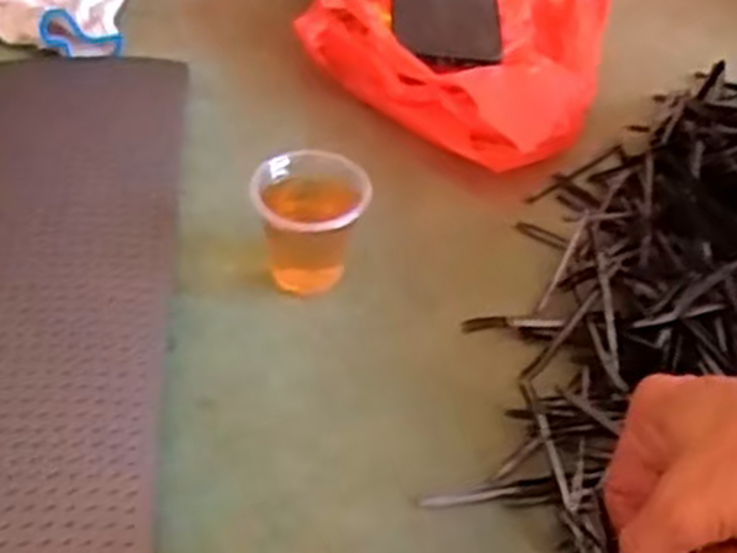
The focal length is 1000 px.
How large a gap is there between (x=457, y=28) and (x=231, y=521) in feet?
2.428

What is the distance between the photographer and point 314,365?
1.742 ft

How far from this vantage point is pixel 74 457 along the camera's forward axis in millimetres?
453

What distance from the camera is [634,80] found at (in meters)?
0.738

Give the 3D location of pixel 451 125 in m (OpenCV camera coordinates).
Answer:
(0.054, -0.098, 0.647)

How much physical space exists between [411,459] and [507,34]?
0.329 metres

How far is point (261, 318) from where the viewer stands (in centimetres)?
55.0

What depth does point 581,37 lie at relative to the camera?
0.699 metres

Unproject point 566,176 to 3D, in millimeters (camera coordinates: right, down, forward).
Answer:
(127, -64, 639)

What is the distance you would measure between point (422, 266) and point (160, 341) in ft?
0.535

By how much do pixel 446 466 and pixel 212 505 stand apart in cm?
11.3

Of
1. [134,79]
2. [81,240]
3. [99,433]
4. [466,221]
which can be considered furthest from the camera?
[134,79]

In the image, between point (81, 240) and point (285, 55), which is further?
point (285, 55)

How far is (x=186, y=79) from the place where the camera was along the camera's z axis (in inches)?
27.51

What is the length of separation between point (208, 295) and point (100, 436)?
0.118m

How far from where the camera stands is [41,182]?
588mm

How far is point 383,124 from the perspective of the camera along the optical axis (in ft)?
2.244

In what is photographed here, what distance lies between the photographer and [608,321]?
531mm

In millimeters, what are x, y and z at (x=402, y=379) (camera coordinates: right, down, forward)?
(18, 54, 527)

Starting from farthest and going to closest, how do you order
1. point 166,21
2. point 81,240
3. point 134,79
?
point 166,21, point 134,79, point 81,240

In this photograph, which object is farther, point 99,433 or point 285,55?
point 285,55

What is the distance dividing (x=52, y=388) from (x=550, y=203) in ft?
1.054

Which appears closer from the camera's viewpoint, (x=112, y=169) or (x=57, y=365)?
(x=57, y=365)
